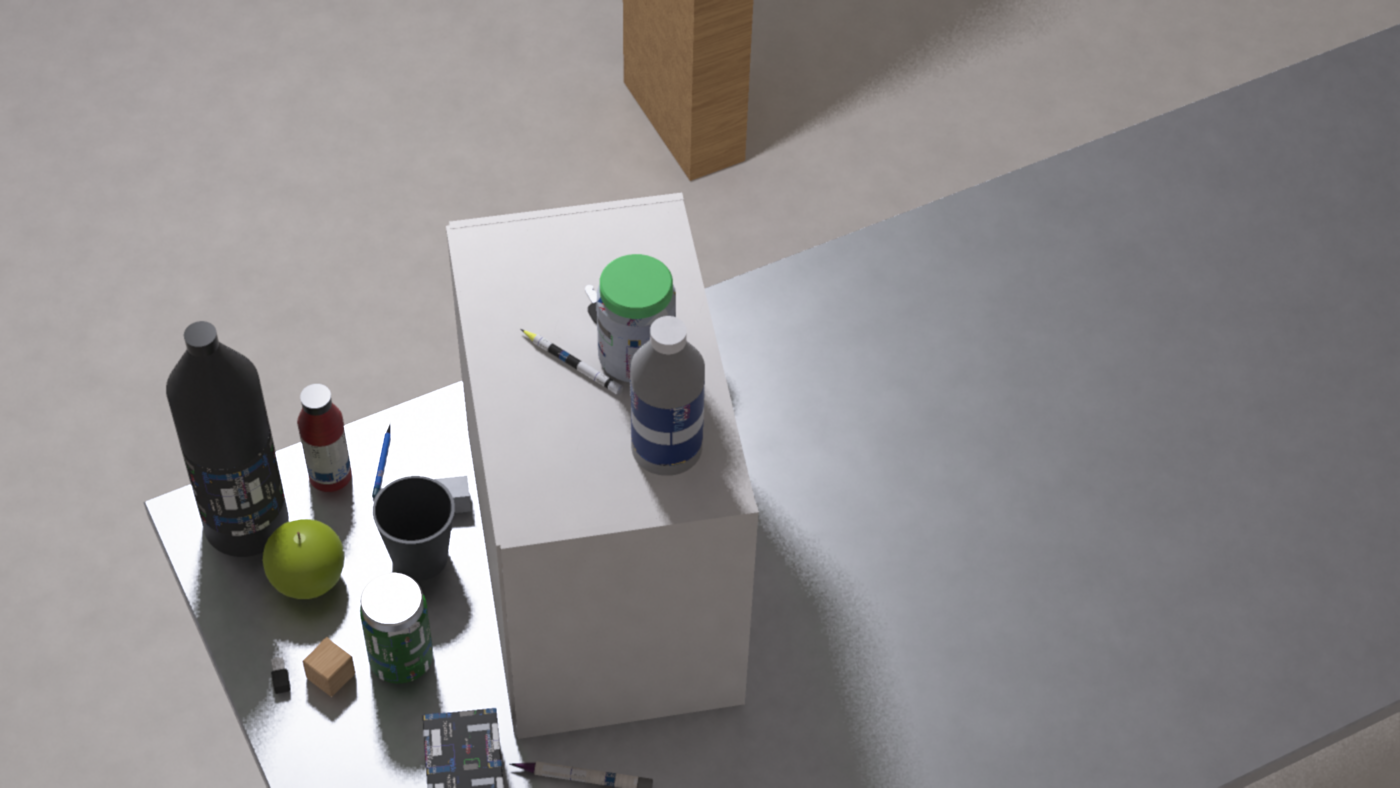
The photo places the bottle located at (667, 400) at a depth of 6.4 feet.
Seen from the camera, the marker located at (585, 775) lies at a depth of 7.2 feet.
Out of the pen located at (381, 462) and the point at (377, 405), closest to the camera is the pen located at (381, 462).
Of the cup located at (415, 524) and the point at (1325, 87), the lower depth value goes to the cup located at (415, 524).
